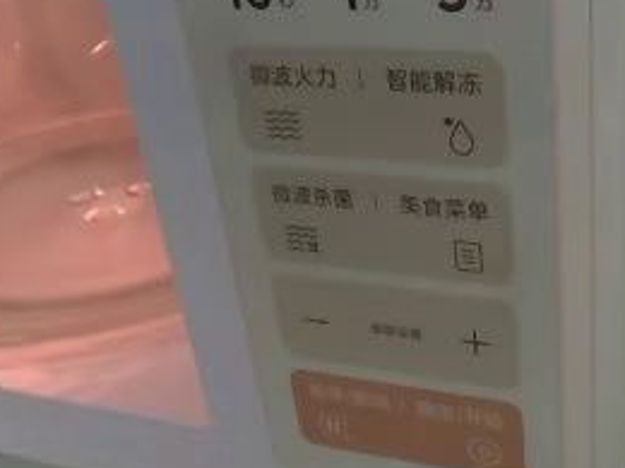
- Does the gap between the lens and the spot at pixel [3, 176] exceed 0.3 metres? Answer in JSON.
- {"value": true}
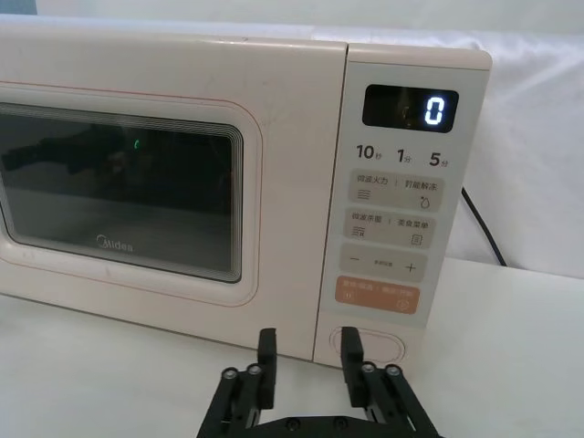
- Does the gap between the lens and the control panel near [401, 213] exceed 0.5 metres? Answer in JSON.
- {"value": false}
